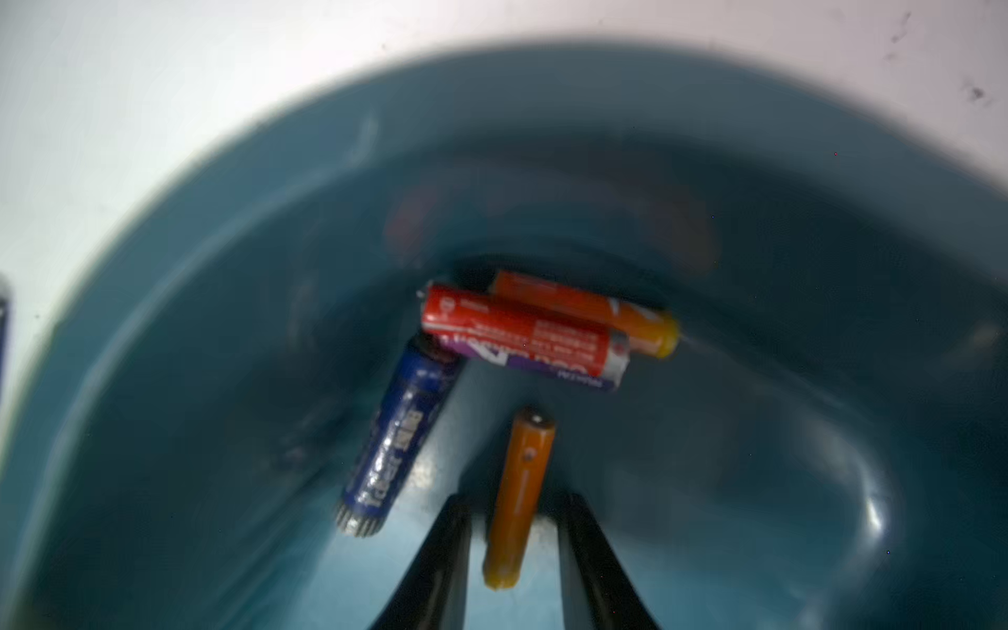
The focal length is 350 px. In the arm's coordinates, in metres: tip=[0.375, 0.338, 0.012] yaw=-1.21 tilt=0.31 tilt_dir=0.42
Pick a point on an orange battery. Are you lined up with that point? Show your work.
Orange battery: at (533, 429)
Where the gripper would land: (506, 515)
Error right in the image ≈ 0.006 m
Error up in the image ≈ 0.025 m
Image right, in the arm's axes = (cos(yaw), sin(yaw)) = (cos(-1.21), sin(-1.21)) = (0.353, -0.936)
Image up, in the arm's axes = (-sin(yaw), cos(yaw)) = (0.936, 0.353)
Move = error right × image right + error up × image up = 0.006 × (0.353, -0.936) + 0.025 × (0.936, 0.353) = (0.026, 0.003) m
Target = tip + move = (0.375, 0.338) + (0.026, 0.003) = (0.401, 0.341) m
Distance to move = √(0.026² + 0.003²) = 0.026 m
Lined up (within 0.02 m)? 0.026 ≥ 0.02, so no
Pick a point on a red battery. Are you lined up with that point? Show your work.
Red battery: at (520, 335)
Where the gripper would land: (506, 515)
Error right in the image ≈ 0.003 m
Error up in the image ≈ 0.049 m
Image right, in the arm's axes = (cos(yaw), sin(yaw)) = (cos(-1.21), sin(-1.21)) = (0.353, -0.936)
Image up, in the arm's axes = (-sin(yaw), cos(yaw)) = (0.936, 0.353)
Move = error right × image right + error up × image up = 0.003 × (0.353, -0.936) + 0.049 × (0.936, 0.353) = (0.047, 0.014) m
Target = tip + move = (0.375, 0.338) + (0.047, 0.014) = (0.422, 0.352) m
Distance to move = √(0.047² + 0.014²) = 0.049 m
Lined up (within 0.02 m)? 0.049 ≥ 0.02, so no
